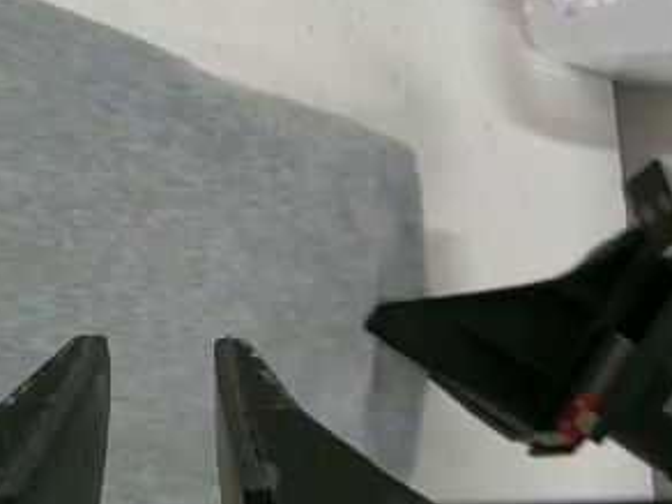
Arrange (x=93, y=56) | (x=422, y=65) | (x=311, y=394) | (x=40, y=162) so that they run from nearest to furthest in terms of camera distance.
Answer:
(x=40, y=162), (x=93, y=56), (x=311, y=394), (x=422, y=65)

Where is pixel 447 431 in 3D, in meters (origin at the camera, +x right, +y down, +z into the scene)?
(0.059, 0.097, 0.500)

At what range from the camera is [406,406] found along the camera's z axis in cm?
45.3

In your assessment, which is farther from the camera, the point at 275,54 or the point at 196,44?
the point at 275,54

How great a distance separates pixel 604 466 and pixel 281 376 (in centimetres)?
39.1

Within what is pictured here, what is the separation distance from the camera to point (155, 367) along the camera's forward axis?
31.3cm

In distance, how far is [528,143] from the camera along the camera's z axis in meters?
0.62

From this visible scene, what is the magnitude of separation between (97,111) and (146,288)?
6.7cm

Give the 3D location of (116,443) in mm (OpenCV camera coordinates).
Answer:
(-73, 64, 293)

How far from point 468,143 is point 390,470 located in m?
0.21

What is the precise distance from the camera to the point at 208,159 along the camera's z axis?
0.36m

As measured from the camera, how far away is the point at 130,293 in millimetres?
315

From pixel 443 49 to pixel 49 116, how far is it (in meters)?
0.29

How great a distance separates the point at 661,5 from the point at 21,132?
16.10 inches

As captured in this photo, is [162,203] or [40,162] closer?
[40,162]

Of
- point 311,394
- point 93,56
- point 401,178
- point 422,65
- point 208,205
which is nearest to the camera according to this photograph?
point 93,56

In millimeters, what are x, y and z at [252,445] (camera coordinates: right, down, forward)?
(-9, 21, 95)

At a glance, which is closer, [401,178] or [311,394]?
[311,394]

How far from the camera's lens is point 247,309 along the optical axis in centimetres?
35.5

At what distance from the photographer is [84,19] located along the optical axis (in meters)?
0.32

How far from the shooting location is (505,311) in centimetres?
39.6

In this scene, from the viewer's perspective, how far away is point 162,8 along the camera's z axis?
0.35 meters

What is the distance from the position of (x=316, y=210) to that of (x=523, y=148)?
0.824 feet
